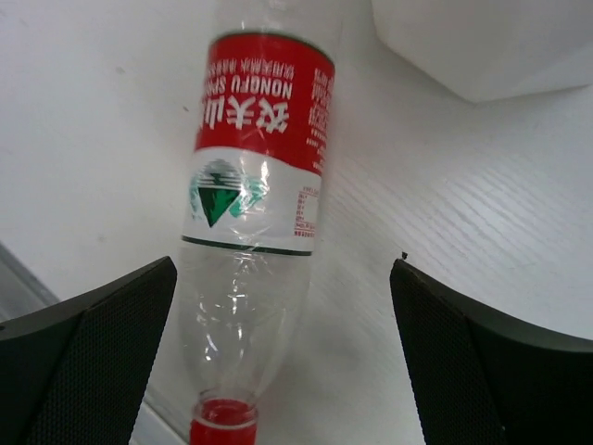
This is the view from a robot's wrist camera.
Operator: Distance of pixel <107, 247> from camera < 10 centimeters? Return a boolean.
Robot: false
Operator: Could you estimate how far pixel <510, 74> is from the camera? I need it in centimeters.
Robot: 14.8 centimeters
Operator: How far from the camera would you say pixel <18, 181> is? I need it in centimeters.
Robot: 22.5 centimeters
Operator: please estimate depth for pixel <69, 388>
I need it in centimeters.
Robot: 8.3 centimeters
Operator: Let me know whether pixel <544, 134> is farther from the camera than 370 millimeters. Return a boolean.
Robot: false
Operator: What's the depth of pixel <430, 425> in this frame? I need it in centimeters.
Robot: 10.7 centimeters
